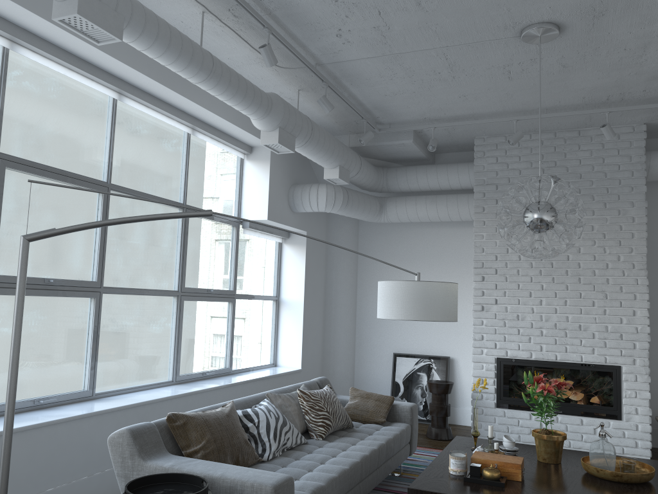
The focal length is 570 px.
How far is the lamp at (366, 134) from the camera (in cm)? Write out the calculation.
Endpoints: (366, 120), (361, 144)
True size ≈ 24.5 cm
Apparent size = sqrt((366 - 361)^2 + (144 - 120)^2) = 25 px
Distance = focal length * true size / apparent size = 570 * 24.5 / 25 = 558.6 cm
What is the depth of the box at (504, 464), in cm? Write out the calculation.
Endpoints: (470, 460), (523, 470)
True size ≈ 30.9 cm
Apparent size = sqrt((523 - 470)^2 + (470 - 460)^2) = 54 px
Distance = focal length * true size / apparent size = 570 * 30.9 / 54 = 326.2 cm
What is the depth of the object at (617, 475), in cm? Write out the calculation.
Endpoints: (581, 464), (654, 472)
True size ≈ 42.5 cm
Apparent size = sqrt((654 - 581)^2 + (472 - 464)^2) = 73 px
Distance = focal length * true size / apparent size = 570 * 42.5 / 73 = 331.8 cm
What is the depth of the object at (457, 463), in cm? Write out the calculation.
Endpoints: (457, 451), (457, 475)
True size ≈ 13.6 cm
Apparent size = 475 - 451 = 24 px
Distance = focal length * true size / apparent size = 570 * 13.6 / 24 = 323.0 cm
